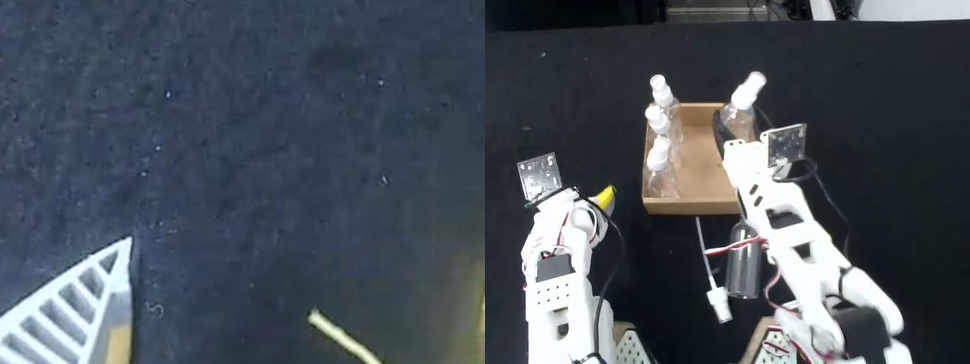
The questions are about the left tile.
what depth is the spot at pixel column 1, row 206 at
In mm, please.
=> Around 175 mm
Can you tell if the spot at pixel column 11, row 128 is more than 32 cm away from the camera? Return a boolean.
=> False
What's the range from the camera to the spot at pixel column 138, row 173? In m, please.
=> Around 0.179 m
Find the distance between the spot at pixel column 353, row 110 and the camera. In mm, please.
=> Around 188 mm
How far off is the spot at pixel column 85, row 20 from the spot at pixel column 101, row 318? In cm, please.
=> Around 9.8 cm
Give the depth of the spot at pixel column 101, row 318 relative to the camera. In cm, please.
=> Around 11.3 cm
